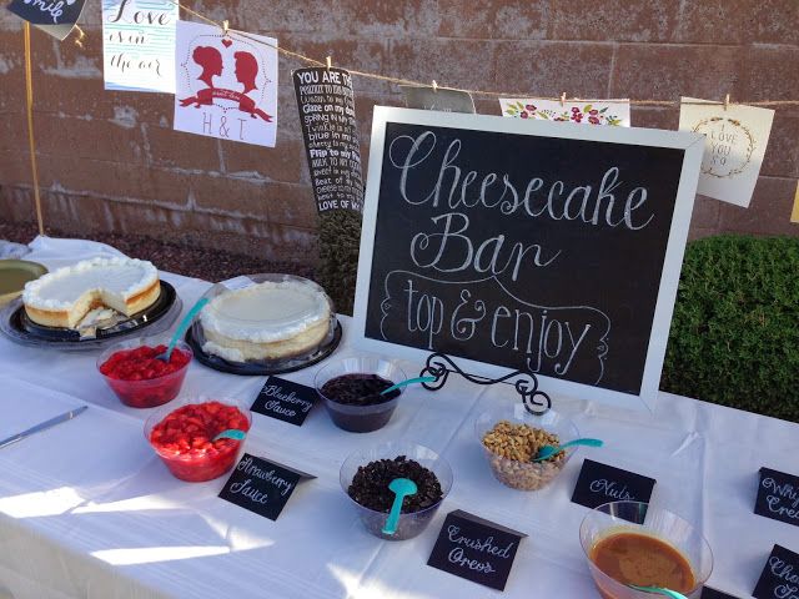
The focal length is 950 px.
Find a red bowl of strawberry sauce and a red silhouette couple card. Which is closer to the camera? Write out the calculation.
Red bowl of strawberry sauce: pixel (197, 436), depth ~ 112.4 cm
Red silhouette couple card: pixel (226, 84), depth ~ 149.3 cm
Depths: 112.4 < 149.3
Closer: red bowl of strawberry sauce
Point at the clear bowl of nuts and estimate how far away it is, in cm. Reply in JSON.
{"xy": [524, 444], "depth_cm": 112.6}
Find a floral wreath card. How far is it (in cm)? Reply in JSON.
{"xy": [568, 110], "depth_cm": 137.0}
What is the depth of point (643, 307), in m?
1.18
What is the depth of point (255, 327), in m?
1.34
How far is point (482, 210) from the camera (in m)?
1.25
